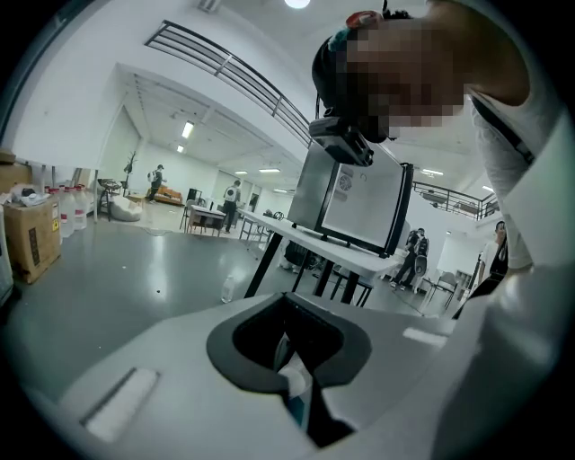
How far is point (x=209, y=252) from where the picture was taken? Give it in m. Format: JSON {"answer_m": 1.944}
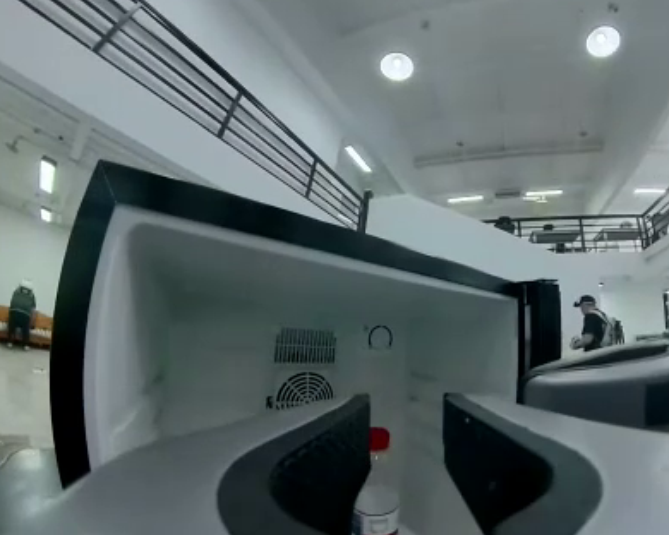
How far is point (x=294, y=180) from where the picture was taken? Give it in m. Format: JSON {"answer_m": 4.452}
